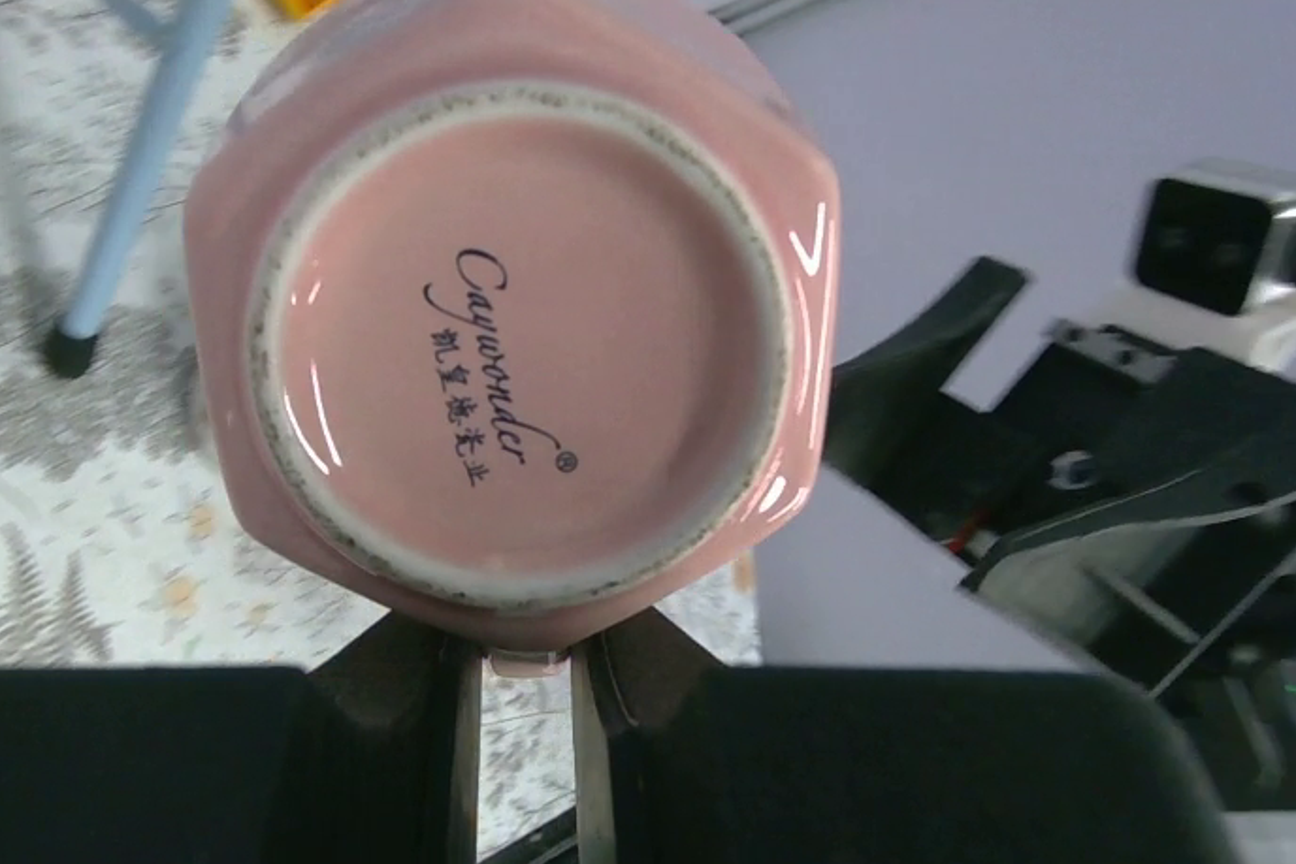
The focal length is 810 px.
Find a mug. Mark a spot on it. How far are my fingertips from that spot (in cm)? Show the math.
Where the fingertips would meet: pixel (534, 536), depth ≈ 14.9 cm
Mug: pixel (511, 213), depth ≈ 6.9 cm
Forward = object depth - fingertip depth = 6.9 - 14.9 = -8.0 cm
Right of the fingertips ≈ -0.1 cm
Down from the fingertips ≈ -3.7 cm
Total distance = sqrt(forward^2 + right^2 + down^2) = sqrt((-8.0)^2 + (-0.1)^2 + (-3.7)^2) = 8.8 cm
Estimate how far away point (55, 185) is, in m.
0.35
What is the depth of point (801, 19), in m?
0.83
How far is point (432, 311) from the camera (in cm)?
7.1
